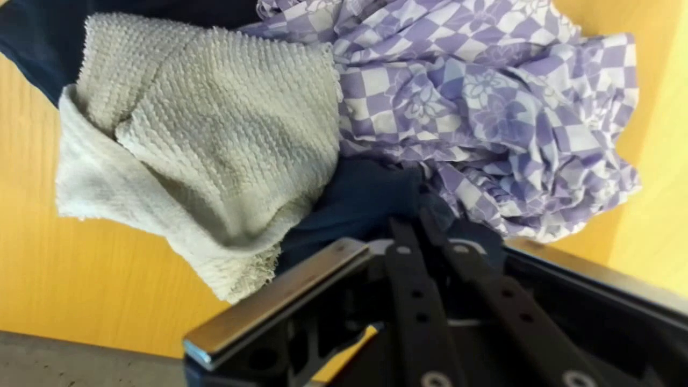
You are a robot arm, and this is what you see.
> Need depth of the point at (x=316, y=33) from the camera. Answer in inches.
9.0 in
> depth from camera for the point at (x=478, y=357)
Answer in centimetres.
8.5 cm
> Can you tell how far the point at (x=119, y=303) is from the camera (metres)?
0.371 m
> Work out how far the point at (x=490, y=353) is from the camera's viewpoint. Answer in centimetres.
8.6 cm
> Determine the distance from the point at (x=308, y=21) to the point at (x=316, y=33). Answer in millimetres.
7 mm
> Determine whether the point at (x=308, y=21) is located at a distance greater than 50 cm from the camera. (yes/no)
no
